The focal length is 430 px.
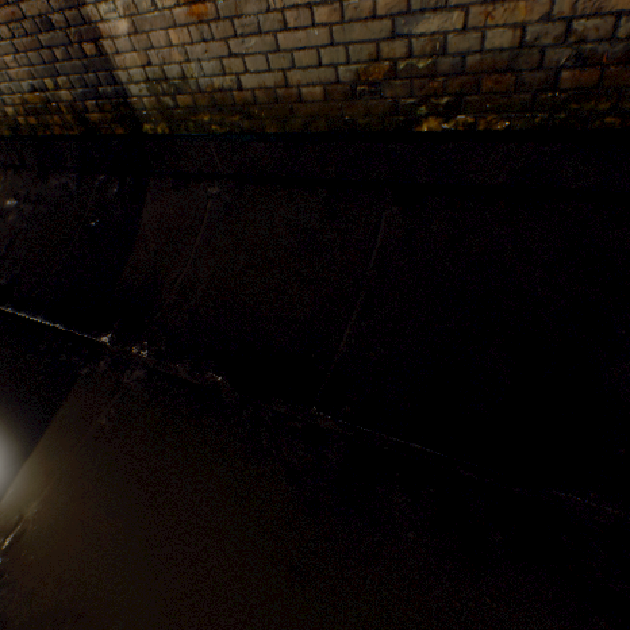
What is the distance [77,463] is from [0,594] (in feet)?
2.17

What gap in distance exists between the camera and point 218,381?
7.62ft

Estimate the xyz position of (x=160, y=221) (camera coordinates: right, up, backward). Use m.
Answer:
(-1.17, 0.69, -3.15)

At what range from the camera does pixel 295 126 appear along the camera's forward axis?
2682 mm

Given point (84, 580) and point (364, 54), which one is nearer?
point (84, 580)

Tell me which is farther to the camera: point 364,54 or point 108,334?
point 108,334

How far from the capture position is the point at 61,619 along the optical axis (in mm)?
1759

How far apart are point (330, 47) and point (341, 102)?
27 cm

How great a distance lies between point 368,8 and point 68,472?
2.79 meters

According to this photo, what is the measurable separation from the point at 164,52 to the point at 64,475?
256 cm

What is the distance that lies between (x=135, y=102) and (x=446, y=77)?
212 centimetres

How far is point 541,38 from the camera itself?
1.93 metres

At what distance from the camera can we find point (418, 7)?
1998 mm

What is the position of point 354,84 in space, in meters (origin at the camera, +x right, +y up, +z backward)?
(0.19, 1.20, -2.36)

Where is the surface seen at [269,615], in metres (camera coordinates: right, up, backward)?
(-0.19, -1.20, -1.66)

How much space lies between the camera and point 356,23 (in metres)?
2.14

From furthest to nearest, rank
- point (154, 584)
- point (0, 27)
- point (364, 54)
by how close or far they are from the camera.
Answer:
point (0, 27) → point (364, 54) → point (154, 584)

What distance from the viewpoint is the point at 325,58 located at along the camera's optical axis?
231 centimetres

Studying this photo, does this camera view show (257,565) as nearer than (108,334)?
Yes

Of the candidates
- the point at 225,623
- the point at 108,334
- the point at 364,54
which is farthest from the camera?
the point at 108,334

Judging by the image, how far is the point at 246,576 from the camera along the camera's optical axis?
1763 mm

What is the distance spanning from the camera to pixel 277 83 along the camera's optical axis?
251cm

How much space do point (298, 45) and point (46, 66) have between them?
2.10 m
